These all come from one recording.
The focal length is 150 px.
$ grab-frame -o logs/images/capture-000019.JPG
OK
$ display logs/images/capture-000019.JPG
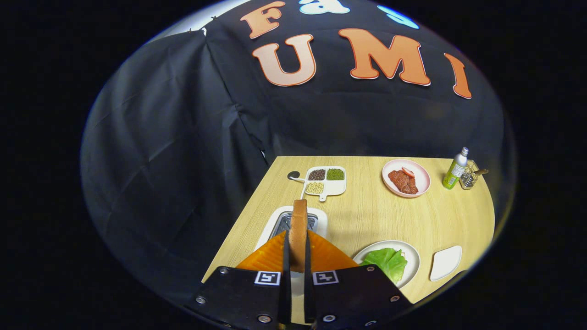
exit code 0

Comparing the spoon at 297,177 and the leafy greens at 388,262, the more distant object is the spoon.
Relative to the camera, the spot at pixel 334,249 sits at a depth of 10.0 cm.
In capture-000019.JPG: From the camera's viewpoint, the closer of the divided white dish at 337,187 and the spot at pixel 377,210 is the spot at pixel 377,210.
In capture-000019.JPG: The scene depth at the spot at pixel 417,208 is 36.3 cm.
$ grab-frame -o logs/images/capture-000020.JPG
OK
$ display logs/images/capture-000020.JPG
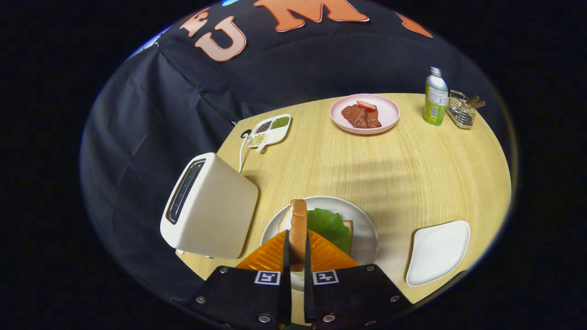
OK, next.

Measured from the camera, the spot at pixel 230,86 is 71.8 cm away.
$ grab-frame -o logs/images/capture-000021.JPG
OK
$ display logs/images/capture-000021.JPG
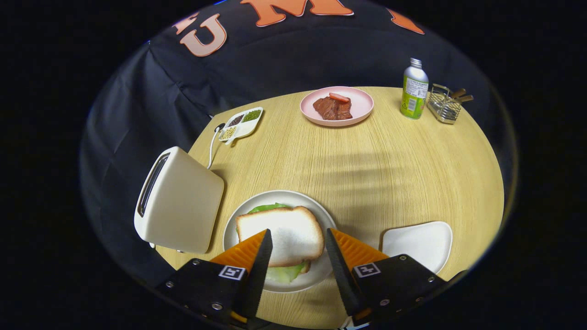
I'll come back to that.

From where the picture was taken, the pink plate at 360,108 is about 36.4 cm away.
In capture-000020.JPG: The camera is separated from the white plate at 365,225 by 20.7 cm.
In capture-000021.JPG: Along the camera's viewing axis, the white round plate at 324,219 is 21.1 cm out.
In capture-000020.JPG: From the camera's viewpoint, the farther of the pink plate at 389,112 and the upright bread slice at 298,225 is the pink plate.
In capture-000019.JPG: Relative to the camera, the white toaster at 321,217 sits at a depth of 26.3 cm.
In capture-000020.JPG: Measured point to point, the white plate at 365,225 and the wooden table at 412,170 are 16.9 cm apart.
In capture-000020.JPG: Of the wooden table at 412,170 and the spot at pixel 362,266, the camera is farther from the wooden table at 412,170.
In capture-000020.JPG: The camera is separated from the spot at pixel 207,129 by 81.4 cm.
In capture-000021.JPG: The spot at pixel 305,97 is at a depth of 42.1 cm.
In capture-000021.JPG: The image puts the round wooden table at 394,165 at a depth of 24.9 cm.
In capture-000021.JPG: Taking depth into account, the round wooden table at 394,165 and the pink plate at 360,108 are 22.4 cm apart.
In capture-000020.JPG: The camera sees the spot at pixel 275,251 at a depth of 9.8 cm.
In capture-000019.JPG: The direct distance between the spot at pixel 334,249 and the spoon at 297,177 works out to 51.5 cm.
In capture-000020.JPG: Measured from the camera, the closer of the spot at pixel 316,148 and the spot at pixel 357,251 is the spot at pixel 357,251.
